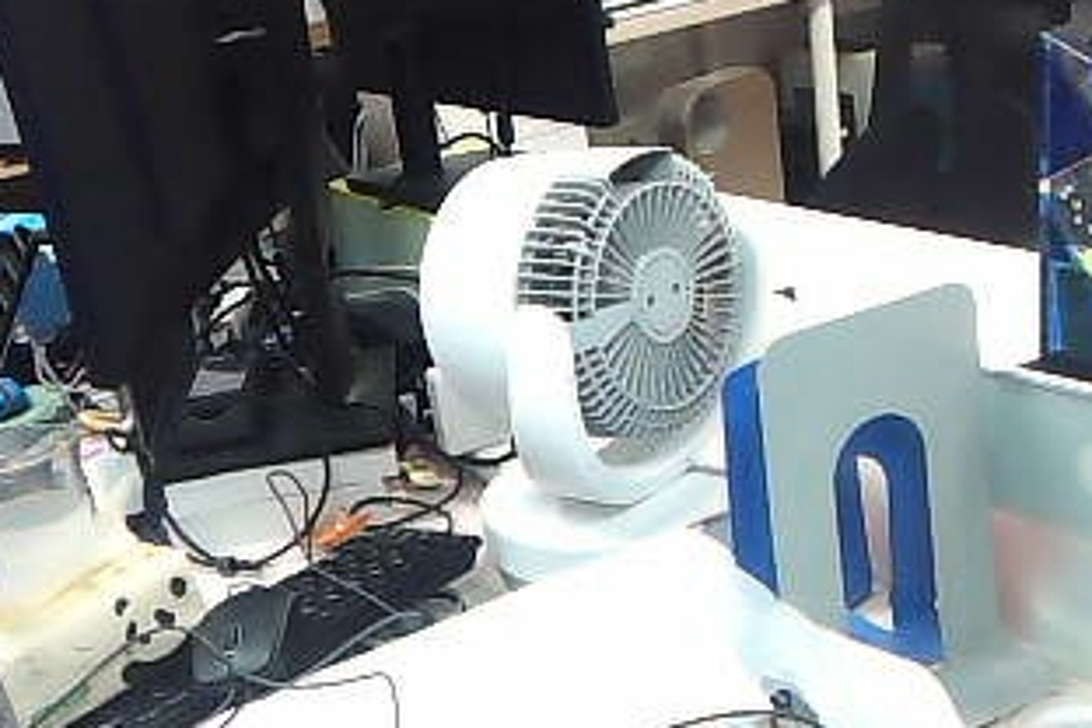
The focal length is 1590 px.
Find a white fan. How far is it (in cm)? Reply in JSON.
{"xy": [589, 288], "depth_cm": 101.9}
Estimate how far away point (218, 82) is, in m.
1.257
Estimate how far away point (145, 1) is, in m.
1.121
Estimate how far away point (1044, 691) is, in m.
0.903
